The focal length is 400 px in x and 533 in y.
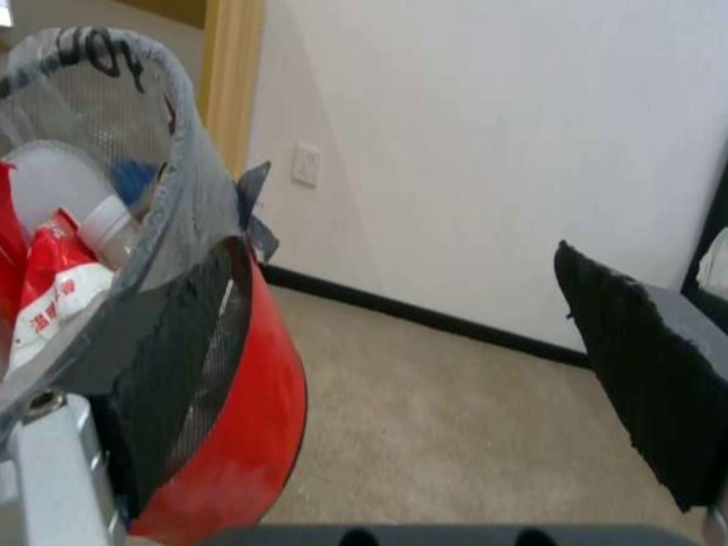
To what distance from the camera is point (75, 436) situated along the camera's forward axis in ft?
0.215

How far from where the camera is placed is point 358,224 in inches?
54.27

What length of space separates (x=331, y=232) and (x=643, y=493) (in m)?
1.010

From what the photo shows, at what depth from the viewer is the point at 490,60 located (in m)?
1.288

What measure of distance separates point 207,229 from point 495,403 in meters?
1.020

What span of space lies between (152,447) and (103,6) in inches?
55.09

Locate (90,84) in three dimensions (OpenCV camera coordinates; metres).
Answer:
(-0.201, -0.104, 0.291)

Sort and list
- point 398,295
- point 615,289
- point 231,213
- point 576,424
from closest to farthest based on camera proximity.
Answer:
point 615,289 → point 231,213 → point 576,424 → point 398,295

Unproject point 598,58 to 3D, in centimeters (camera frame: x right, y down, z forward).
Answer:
(77.2, -52.9, 130.3)

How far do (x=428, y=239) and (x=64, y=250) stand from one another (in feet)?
4.021

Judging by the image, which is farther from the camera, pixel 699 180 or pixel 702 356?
pixel 699 180

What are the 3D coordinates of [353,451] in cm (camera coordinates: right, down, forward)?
(-2.1, 26.7, 79.7)

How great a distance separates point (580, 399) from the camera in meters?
1.273

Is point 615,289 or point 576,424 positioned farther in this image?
point 576,424

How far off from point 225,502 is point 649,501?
3.262ft

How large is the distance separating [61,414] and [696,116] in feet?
5.906

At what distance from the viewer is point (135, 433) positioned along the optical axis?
0.250ft

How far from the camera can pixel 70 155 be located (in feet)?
0.997

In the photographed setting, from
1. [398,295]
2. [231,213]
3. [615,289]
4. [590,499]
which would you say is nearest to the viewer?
[615,289]

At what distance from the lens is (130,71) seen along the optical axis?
279mm

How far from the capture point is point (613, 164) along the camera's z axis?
1377 mm

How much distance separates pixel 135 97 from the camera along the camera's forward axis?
0.288 m

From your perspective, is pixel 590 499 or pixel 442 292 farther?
pixel 442 292
